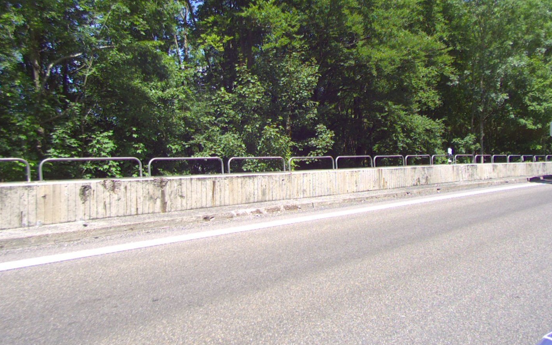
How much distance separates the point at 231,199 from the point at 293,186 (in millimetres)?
2057

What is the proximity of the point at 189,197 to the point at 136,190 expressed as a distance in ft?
3.91

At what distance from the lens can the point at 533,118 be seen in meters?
31.9

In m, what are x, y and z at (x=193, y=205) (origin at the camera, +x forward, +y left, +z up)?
(8.36, 1.79, -0.68)

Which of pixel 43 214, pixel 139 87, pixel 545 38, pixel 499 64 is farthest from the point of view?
pixel 545 38

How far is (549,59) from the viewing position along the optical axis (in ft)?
120

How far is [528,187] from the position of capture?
625 inches

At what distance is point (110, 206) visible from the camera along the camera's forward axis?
712 cm

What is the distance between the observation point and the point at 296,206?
31.3 ft

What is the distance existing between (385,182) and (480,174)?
7507 mm

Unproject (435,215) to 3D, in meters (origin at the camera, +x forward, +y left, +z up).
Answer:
(8.95, -3.49, -0.90)

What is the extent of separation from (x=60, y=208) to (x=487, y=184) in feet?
52.1

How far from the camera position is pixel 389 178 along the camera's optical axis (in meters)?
13.6

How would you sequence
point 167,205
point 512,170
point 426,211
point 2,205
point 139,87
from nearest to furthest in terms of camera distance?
point 2,205 → point 167,205 → point 426,211 → point 139,87 → point 512,170

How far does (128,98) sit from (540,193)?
1423 cm

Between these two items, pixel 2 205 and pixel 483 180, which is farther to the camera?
pixel 483 180

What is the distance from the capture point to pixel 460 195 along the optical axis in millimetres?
12943

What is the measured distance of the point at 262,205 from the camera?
9007 millimetres

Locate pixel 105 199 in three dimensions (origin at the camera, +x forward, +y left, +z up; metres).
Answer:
(7.05, 3.18, -0.48)

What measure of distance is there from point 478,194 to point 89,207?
38.3 ft

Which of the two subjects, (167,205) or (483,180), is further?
(483,180)

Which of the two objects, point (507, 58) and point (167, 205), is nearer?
point (167, 205)

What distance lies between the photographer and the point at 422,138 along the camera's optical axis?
2962 centimetres
